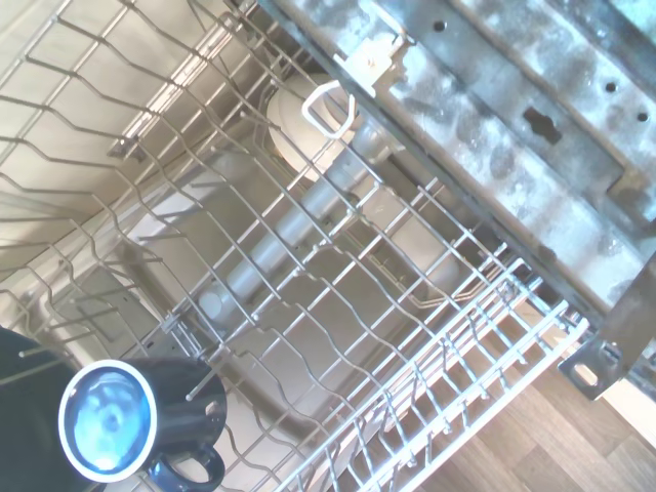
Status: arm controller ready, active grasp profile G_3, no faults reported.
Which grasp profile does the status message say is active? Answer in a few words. G_3
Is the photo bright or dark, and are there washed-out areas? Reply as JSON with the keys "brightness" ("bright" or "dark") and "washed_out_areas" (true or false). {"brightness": "bright", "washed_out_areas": true}
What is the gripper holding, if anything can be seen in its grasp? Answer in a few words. Nothing visible in its grasp
Measure the spot at pixel (123, 422) to pixel (222, 390), straight line. I need it in cm. Answer in JSON. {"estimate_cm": 10.5}
How much extra distance from the camera does pixel (188, 228) have compared with the spot at pixel (123, 422)? I need it in cm. Answer in JSON. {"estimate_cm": 25.3}
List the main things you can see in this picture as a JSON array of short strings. ["dark mug", "wire dish rack", "grey spray arm", "worn metal panel", "wood-look floor"]
how far away is pixel (107, 386) from the camera in this shot
I need it in cm. Answer in JSON. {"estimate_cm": 45.4}
